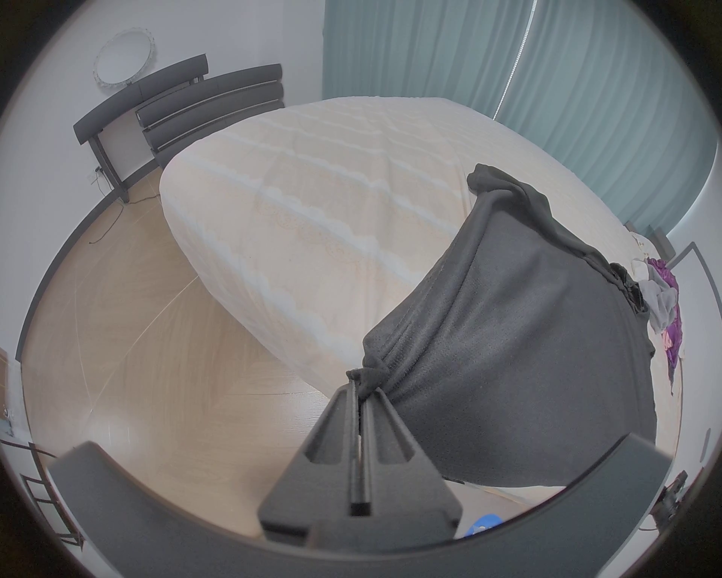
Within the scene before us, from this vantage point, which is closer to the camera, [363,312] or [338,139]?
[363,312]

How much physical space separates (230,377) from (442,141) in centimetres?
74.5

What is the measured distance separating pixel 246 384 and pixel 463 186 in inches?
24.94

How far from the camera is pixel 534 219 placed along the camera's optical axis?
19.0cm

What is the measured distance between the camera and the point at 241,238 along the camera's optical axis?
0.15m

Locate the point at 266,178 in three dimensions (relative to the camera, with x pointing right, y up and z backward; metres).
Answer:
(-0.105, 0.124, -0.187)

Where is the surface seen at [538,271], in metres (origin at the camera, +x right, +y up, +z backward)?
(0.185, 0.019, -0.158)

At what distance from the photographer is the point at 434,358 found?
11.5 centimetres

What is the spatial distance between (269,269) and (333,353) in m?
0.08

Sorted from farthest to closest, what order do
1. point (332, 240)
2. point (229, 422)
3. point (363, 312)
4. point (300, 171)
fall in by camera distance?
1. point (229, 422)
2. point (300, 171)
3. point (332, 240)
4. point (363, 312)

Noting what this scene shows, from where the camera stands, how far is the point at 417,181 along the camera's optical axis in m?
0.21

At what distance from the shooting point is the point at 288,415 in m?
0.43

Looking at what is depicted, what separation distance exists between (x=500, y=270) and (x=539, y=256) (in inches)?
3.09

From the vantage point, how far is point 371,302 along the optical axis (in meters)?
0.14

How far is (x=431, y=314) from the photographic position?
0.12 metres

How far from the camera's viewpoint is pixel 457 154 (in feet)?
0.90

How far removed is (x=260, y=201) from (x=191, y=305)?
0.60m

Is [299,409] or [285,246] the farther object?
[299,409]

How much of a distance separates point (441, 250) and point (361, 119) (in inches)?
14.18

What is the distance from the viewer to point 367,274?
5.64 inches

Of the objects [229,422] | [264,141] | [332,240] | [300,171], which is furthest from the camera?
[229,422]

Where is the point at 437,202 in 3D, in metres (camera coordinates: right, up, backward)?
(0.085, 0.095, -0.196)

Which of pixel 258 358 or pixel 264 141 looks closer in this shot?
pixel 264 141
